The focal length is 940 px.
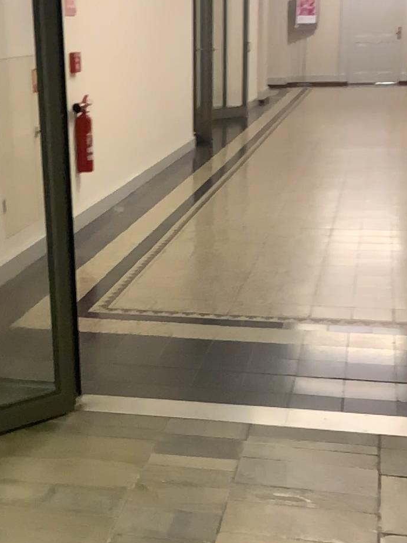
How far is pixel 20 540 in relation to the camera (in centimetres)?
263

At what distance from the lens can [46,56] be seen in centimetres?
314

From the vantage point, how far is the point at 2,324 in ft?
11.4

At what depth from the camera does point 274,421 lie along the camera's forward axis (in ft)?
11.2

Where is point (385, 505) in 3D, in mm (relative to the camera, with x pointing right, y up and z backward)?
(544, -701, -2834)

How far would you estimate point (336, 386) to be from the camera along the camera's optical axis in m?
3.71

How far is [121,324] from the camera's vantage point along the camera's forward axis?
4.40 meters

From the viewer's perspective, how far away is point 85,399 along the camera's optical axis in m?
3.56

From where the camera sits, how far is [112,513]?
278 centimetres

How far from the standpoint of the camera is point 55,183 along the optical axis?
3.26 meters
